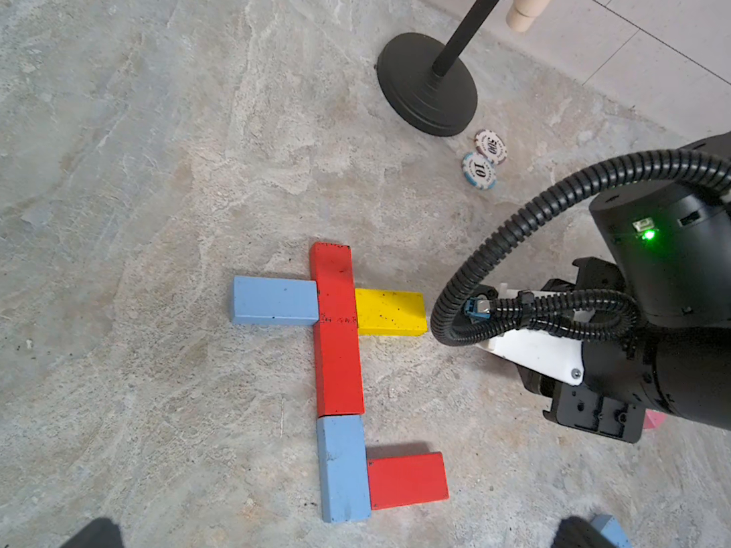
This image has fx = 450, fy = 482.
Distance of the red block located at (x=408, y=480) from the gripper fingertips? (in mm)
Measured from the fingertips, the red block located at (x=408, y=480) is 227mm away.
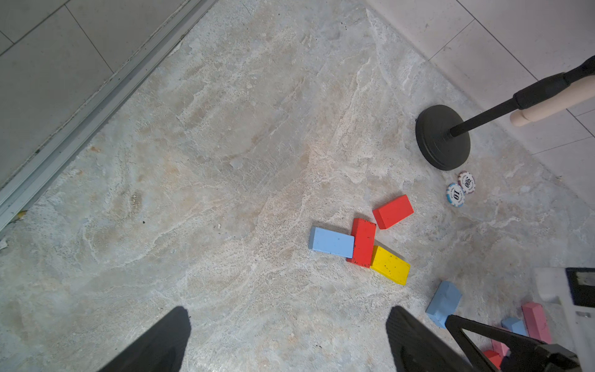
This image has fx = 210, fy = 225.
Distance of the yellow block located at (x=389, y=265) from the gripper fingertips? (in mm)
Measured from the fingertips, the yellow block located at (x=389, y=265) is 246mm away.
